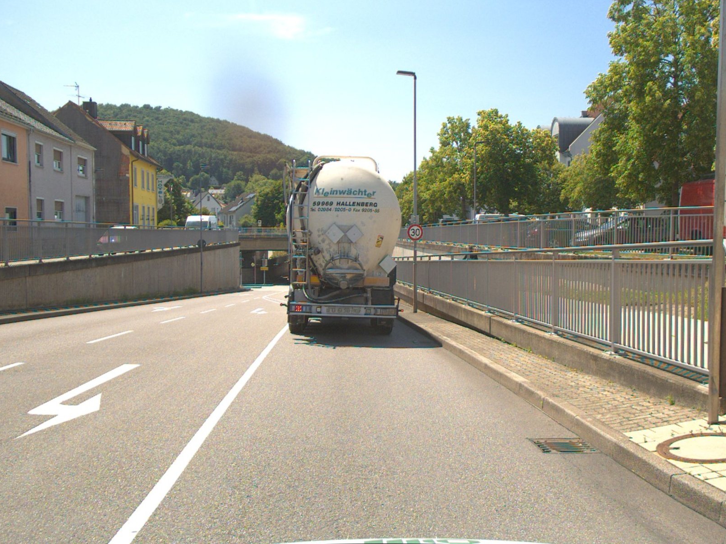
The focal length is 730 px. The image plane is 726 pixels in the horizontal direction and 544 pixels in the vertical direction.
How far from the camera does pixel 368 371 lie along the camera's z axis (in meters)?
10.9

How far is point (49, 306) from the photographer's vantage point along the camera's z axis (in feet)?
79.9

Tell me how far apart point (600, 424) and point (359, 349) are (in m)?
8.16

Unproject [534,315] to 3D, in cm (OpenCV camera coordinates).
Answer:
(299, 72, 1269)

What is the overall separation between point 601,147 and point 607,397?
2153cm

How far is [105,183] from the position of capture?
63750 mm

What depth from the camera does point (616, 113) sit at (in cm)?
2716

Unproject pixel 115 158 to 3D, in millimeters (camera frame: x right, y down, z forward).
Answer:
(-21317, -9338, 63678)

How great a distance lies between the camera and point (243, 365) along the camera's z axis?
457 inches

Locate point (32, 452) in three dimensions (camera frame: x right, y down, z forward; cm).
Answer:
(-268, 140, 604)

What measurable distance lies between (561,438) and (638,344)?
7.54 ft

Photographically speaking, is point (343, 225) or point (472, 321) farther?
point (472, 321)

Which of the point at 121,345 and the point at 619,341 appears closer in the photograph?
the point at 619,341

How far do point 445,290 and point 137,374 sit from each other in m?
13.5

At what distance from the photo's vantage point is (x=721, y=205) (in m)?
5.87

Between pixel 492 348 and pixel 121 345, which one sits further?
pixel 121 345

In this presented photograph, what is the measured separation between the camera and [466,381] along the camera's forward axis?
9.93 metres

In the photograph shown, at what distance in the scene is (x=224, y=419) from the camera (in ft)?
24.1

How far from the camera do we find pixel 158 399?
8.33 meters

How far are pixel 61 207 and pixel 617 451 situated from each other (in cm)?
4592

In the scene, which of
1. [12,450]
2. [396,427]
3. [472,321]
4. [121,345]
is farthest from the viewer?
[472,321]

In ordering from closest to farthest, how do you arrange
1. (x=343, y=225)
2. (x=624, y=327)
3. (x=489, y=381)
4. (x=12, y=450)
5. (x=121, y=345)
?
(x=12, y=450) → (x=624, y=327) → (x=489, y=381) → (x=121, y=345) → (x=343, y=225)

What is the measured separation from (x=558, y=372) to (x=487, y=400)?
1.60 m
